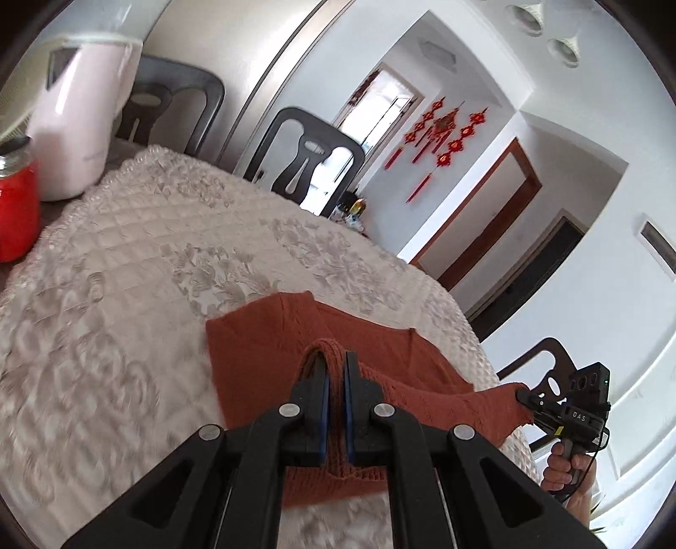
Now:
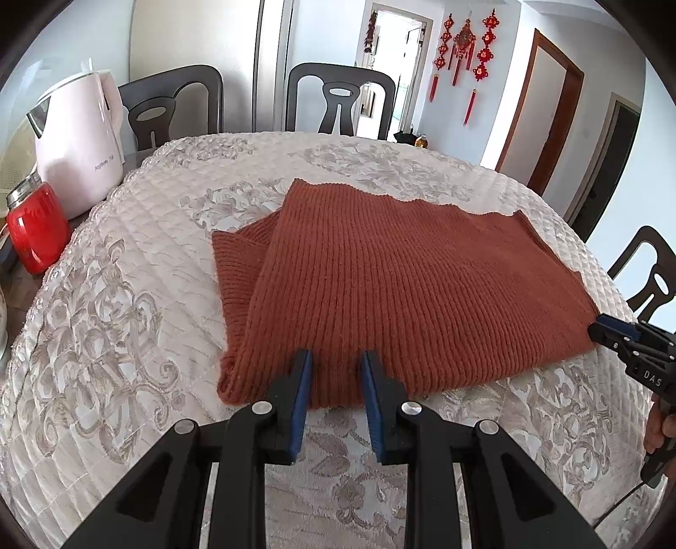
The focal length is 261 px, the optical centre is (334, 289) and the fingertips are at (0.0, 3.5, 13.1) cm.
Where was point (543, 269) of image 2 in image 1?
[443, 387]
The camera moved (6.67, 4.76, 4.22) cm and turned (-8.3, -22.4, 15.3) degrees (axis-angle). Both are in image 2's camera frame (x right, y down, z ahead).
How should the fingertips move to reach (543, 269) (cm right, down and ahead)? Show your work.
Match in image 1: (443, 387)
Lens distortion: too large to triangulate
Depth ≈ 19.2 cm
Right of the camera ≈ 20.3 cm
Down from the camera ≈ -2.0 cm
Offset = (right, down, depth) − fingertips = (20.3, -2.0, 19.2) − (0.0, 3.5, 13.1) = (20.3, -5.5, 6.1) cm
Would the fingertips close on that exact spot? no
